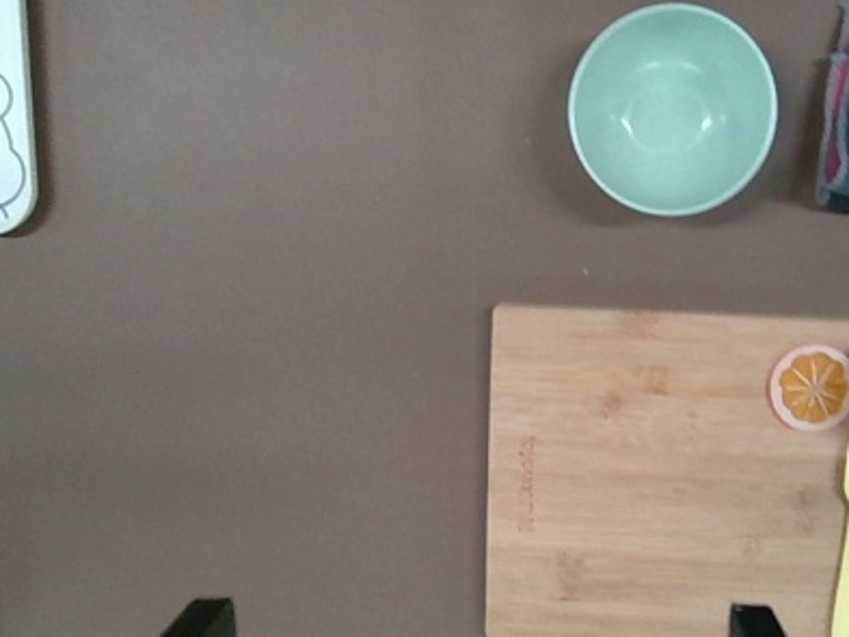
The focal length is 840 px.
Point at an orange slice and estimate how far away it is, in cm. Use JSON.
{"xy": [811, 387], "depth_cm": 54.3}
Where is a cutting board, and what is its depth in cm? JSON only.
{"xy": [653, 495], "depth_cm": 56.6}
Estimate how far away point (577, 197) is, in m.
0.552
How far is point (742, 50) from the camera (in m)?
0.484
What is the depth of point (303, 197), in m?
0.565
